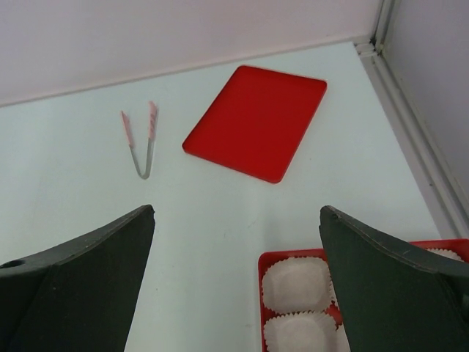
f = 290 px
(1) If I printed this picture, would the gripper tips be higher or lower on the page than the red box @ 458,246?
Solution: higher
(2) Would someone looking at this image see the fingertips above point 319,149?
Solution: no
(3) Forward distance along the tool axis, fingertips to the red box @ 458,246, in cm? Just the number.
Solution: 7.6
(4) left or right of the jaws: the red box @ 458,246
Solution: right
